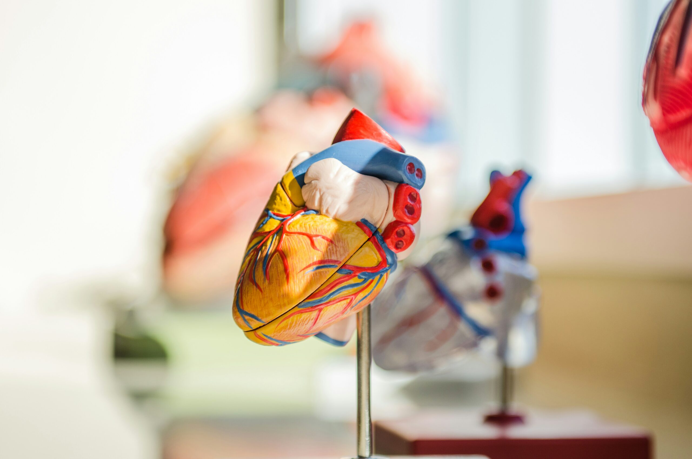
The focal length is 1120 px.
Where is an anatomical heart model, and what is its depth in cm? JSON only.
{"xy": [329, 238], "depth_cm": 55.2}
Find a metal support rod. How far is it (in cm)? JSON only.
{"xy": [506, 388], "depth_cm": 77.5}
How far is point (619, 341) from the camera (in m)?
1.057
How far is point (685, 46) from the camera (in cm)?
55.3
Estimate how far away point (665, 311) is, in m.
0.983
